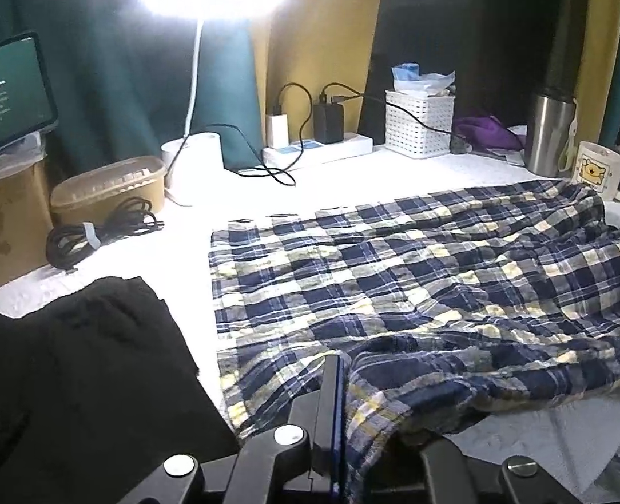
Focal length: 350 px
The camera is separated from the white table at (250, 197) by 18.6 in.
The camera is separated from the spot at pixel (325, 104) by 21.9 in.
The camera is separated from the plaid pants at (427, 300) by 10.5 in.
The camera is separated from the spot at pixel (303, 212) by 16.8 in.
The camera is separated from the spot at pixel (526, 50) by 27.2 in.
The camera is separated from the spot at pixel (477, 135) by 24.5 in.
